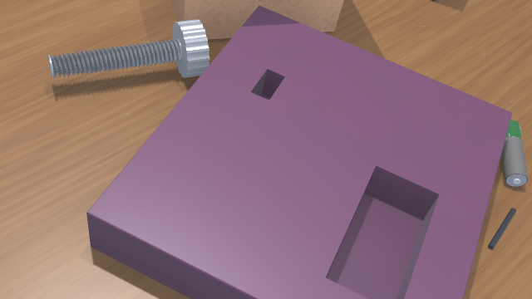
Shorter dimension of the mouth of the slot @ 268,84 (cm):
1.3
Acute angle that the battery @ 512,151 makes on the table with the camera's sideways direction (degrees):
80
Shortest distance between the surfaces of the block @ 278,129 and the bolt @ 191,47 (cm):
0.6
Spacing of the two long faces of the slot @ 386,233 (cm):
4.0
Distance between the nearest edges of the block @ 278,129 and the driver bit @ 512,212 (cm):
1.5
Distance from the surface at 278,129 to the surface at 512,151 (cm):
16.9
